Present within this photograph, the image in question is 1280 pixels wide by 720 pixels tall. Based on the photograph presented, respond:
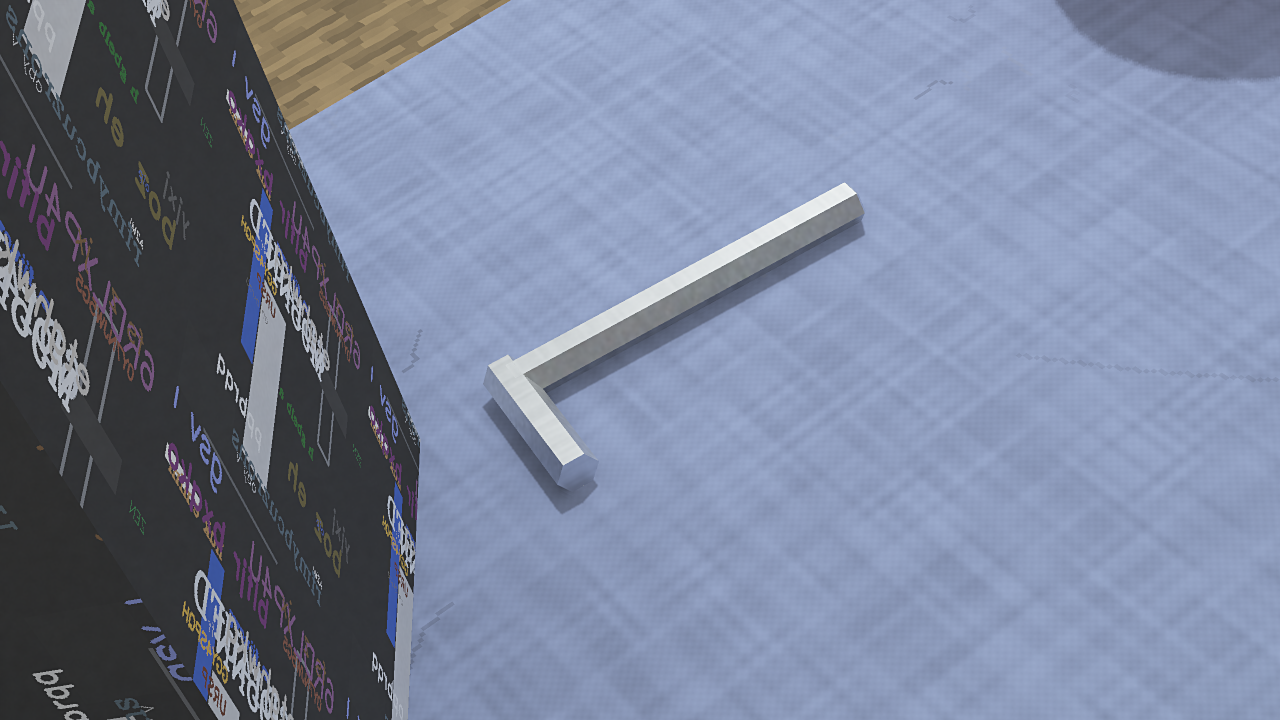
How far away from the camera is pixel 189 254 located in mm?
201

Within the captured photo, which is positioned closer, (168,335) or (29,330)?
(29,330)

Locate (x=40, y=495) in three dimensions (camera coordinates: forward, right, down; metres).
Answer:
(0.161, -0.051, 0.012)

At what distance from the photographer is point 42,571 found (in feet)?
0.55

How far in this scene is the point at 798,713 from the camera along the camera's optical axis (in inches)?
9.66

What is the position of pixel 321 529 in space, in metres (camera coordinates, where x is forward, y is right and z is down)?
(0.231, -0.039, 0.021)

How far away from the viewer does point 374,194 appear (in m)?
0.34

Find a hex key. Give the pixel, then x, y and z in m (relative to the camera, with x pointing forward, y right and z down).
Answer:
[645,320], at (0.295, 0.001, -0.006)

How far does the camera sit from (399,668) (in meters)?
0.26

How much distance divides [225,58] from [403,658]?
85 mm

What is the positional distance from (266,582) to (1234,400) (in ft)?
0.46

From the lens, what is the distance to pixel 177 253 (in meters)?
0.20

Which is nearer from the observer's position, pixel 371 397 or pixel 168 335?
pixel 168 335

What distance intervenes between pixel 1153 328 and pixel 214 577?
150 millimetres

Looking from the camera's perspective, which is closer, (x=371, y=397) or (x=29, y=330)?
(x=29, y=330)

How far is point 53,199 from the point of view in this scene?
0.551 feet

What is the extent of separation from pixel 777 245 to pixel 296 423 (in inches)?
3.88

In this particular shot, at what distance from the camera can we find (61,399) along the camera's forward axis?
0.532 ft
